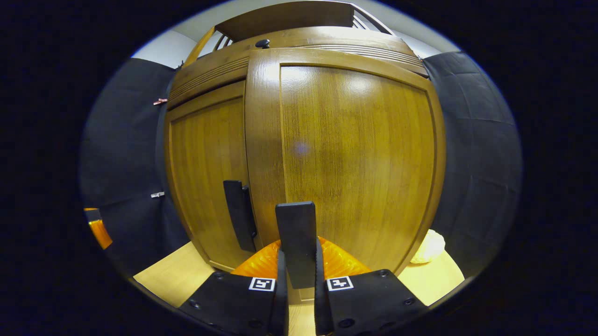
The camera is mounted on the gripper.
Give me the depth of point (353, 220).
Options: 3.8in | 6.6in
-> 6.6in
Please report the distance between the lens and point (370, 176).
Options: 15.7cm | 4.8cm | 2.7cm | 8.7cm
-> 15.7cm
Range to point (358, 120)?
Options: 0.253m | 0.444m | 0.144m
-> 0.144m
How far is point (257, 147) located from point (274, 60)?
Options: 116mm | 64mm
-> 116mm
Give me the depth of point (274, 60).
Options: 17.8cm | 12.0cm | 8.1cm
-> 12.0cm
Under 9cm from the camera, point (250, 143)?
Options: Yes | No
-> No
